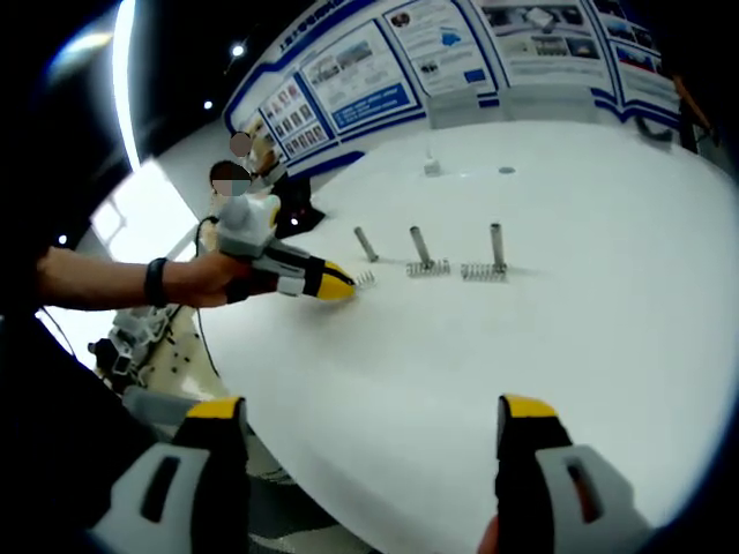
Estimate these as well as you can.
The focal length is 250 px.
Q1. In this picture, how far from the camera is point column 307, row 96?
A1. about 2166 millimetres

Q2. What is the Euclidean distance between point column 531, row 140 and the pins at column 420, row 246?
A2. about 572 millimetres

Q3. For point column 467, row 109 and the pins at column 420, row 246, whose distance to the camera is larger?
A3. point column 467, row 109

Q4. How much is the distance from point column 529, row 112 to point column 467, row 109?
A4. about 543 millimetres

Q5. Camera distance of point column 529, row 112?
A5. about 1246 millimetres

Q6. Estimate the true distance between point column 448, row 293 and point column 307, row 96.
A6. about 3096 millimetres

